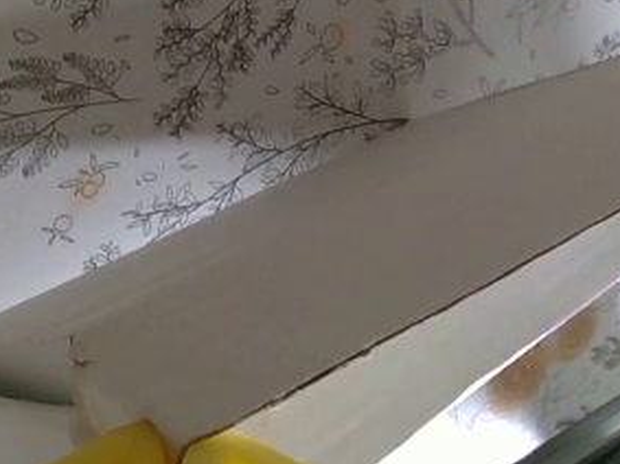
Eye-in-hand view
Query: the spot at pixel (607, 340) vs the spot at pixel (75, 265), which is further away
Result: spot at pixel (607, 340)
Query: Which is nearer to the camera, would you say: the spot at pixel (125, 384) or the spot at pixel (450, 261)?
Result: spot at pixel (125, 384)
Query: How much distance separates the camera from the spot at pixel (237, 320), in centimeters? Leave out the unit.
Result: 12.4
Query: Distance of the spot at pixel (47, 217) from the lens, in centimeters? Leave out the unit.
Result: 24.3
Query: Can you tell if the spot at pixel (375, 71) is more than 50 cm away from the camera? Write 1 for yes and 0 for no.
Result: 0
